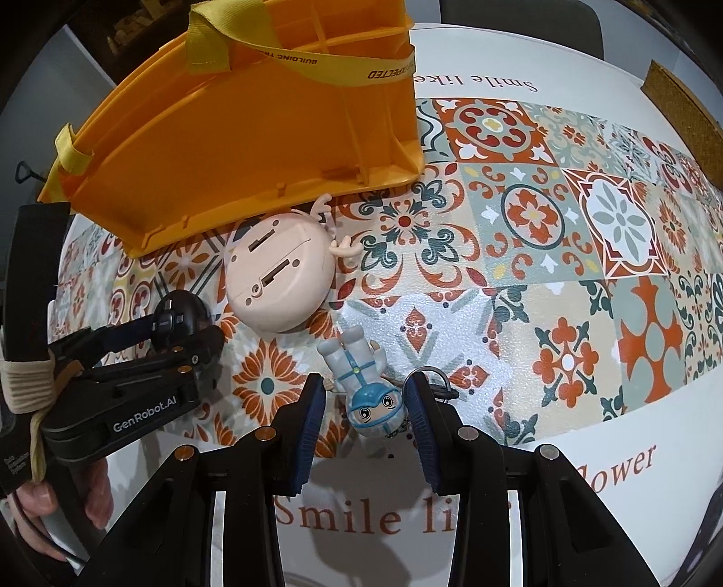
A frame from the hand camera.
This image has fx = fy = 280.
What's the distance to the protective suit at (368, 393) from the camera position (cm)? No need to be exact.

around 11 cm

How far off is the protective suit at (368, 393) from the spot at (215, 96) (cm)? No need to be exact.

around 15 cm

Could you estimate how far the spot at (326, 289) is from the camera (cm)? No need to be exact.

around 14 cm

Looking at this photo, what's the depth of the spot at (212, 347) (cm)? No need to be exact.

around 16 cm

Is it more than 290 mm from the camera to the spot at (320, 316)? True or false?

false

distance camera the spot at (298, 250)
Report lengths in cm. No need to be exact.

around 14 cm

